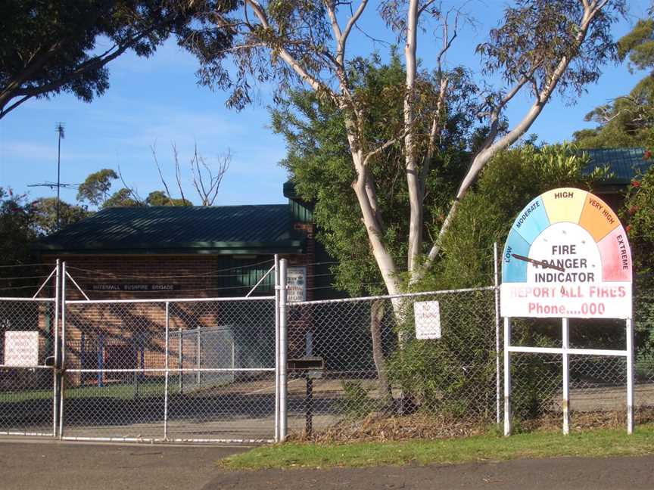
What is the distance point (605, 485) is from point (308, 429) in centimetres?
375

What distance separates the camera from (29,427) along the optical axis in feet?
37.7

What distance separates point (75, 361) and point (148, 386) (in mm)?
3239

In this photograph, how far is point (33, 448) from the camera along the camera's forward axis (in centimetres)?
967

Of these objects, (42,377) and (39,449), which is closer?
(39,449)

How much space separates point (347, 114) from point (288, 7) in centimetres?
185

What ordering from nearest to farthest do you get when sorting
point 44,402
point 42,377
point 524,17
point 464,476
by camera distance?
point 464,476, point 524,17, point 44,402, point 42,377

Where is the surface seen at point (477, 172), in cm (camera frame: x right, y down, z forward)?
(227, -110, 1155)

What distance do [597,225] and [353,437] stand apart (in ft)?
12.3

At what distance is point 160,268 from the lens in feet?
66.3

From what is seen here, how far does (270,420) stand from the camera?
39.3 feet

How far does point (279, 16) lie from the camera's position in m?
11.7

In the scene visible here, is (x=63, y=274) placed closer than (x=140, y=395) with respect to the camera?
Yes

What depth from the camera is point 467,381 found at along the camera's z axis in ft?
30.2

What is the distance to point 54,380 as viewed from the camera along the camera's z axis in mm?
10359

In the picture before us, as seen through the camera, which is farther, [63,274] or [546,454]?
[63,274]

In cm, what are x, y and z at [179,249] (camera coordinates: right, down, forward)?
(-379, 13, 1958)

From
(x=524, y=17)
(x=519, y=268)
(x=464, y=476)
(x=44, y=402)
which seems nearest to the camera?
(x=464, y=476)

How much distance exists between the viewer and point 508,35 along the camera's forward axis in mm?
11680

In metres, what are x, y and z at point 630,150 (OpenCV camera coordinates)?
(8.32, -2.59, 20.95)

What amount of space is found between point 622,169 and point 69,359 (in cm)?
1468

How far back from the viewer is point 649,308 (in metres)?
9.05

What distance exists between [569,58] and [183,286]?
12.0 meters
